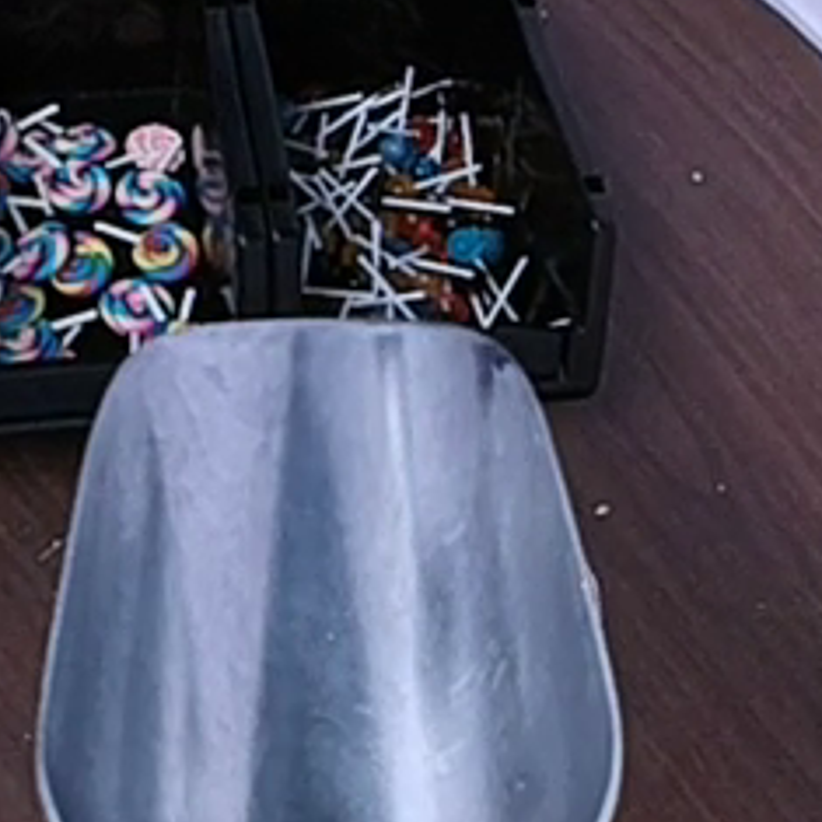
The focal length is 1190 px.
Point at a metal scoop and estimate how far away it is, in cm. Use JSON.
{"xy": [327, 739], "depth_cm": 12.1}
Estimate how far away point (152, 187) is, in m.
0.455
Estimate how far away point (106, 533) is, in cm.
12.8
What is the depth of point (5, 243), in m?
0.433
